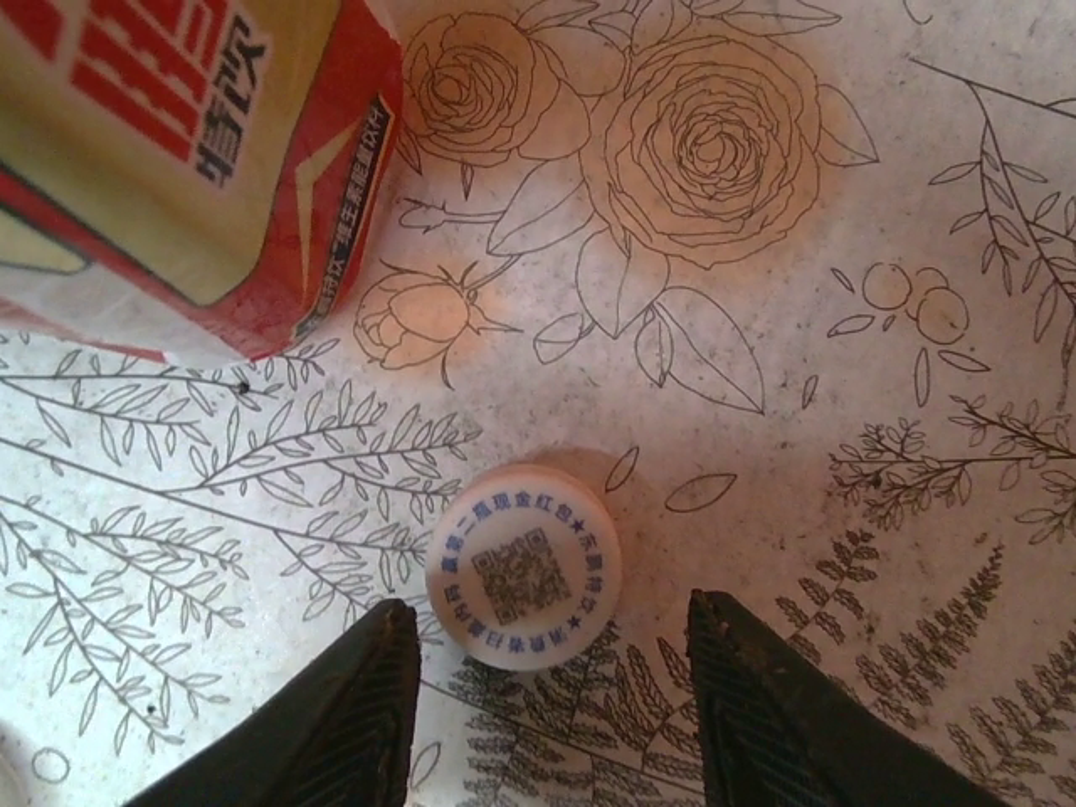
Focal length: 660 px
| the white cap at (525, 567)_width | 3.0 cm |
